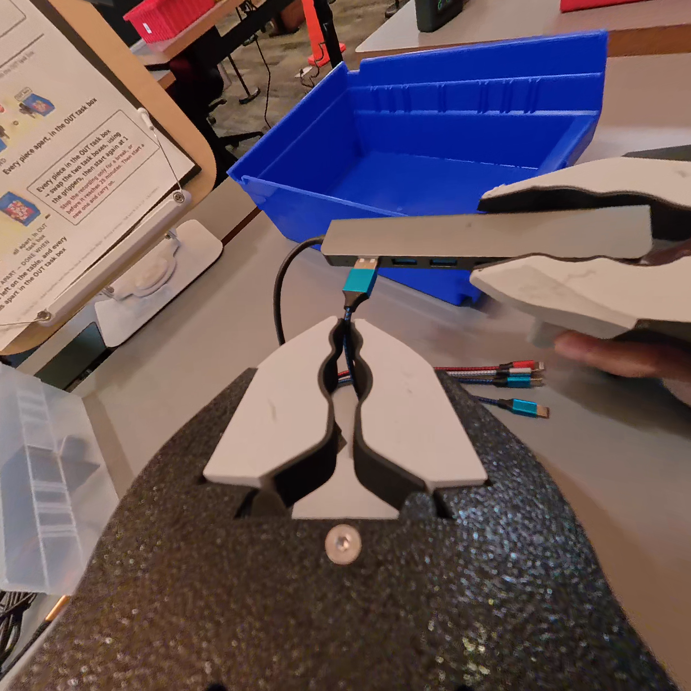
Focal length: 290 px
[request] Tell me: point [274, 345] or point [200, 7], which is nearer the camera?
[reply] point [274, 345]
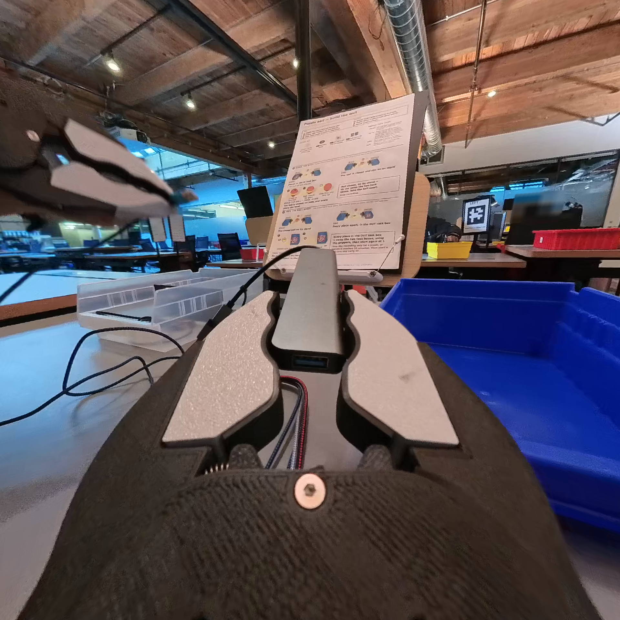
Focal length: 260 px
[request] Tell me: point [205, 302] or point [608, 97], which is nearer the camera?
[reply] point [205, 302]
